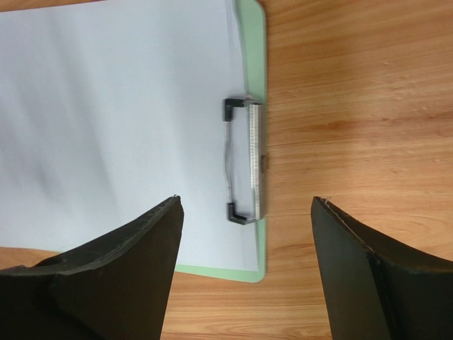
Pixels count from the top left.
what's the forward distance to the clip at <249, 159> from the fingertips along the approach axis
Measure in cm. 6.6 centimeters
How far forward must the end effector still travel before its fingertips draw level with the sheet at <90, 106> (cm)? 11.1 centimeters
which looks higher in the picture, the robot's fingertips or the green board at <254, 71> the green board at <254, 71>
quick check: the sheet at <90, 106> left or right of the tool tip left
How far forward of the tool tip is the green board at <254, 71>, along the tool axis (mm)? 98 millimeters
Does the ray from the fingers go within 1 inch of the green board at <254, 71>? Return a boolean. true
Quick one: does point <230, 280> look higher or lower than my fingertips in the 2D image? lower
